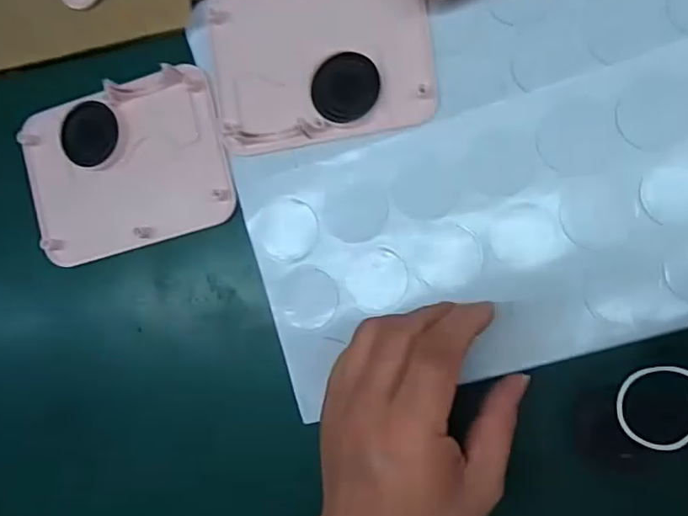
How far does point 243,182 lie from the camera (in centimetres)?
32.4

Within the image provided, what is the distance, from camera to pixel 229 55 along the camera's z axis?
1.074 feet

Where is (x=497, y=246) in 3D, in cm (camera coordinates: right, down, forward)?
(8.3, -0.6, 29.0)

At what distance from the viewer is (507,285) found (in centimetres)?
28.8

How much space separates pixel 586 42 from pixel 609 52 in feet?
0.042

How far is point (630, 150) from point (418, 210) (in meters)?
0.115

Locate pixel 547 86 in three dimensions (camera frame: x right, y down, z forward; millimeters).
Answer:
(108, -91, 288)

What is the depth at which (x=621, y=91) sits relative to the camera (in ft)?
0.921

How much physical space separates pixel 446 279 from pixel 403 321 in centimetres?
4.8

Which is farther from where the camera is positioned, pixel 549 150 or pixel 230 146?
pixel 230 146

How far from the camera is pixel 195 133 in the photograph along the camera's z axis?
0.332m

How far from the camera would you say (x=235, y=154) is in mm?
325

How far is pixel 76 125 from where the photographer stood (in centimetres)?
34.1

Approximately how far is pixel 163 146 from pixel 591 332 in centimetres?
26.5

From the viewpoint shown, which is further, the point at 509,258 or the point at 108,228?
the point at 108,228

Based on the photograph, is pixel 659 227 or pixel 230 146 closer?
pixel 659 227

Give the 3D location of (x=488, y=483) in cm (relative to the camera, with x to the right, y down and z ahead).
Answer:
(6.7, 10.4, 24.5)

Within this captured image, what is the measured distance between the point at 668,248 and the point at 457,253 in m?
0.108

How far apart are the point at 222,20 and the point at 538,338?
253 mm

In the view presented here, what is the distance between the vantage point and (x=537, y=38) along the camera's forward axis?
0.290 meters

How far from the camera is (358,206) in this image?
0.309 metres
